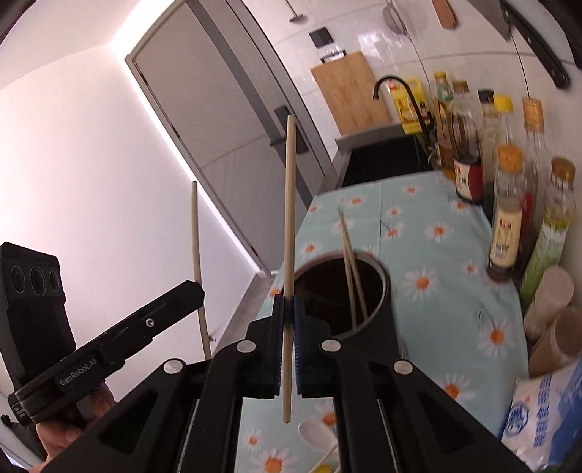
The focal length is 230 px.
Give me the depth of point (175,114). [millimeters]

1237 millimeters

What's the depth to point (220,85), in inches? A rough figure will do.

42 inches

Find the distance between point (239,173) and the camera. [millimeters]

1431 millimeters

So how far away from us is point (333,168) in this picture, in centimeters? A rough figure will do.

91 centimeters

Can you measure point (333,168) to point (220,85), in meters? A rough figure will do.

0.81 meters

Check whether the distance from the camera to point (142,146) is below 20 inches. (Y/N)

N

